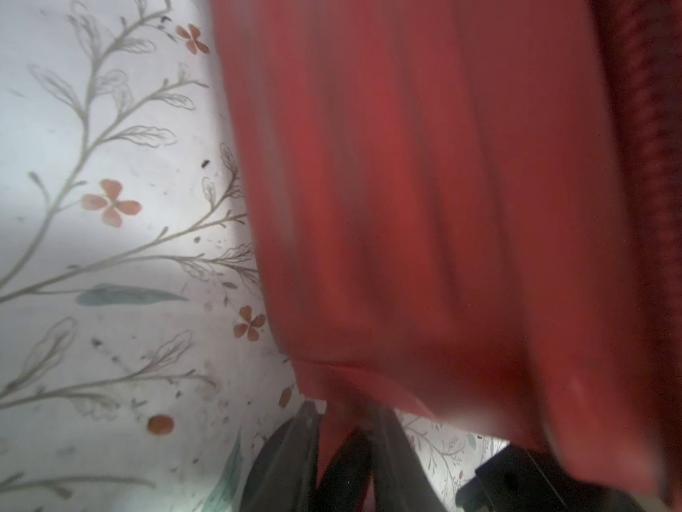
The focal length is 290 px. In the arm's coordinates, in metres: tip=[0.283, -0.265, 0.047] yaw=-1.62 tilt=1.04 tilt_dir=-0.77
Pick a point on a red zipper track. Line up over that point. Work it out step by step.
Red zipper track: pixel (671, 57)
Spot straight below the gripper: (281, 397)
Error right in the picture ≈ -0.014 m, ignoring height (the point only appears right of the landing spot because of the viewpoint)
Error up in the picture ≈ 0.066 m
Picture right, in the arm's axes = (cos(yaw), sin(yaw)) = (cos(-1.62), sin(-1.62)) = (-0.049, -0.999)
Picture up, in the arm's axes = (-sin(yaw), cos(yaw)) = (0.999, -0.049)
Move = error right × picture right + error up × picture up = -0.014 × (-0.049, -0.999) + 0.066 × (0.999, -0.049) = (0.067, 0.011) m
Goal = tip + move = (0.283, -0.265) + (0.067, 0.011) = (0.350, -0.254) m
Distance to move = √(0.067² + 0.011²) = 0.068 m
Lined up to begin with (within 0.02 m)? 0.068 ≥ 0.02, so no
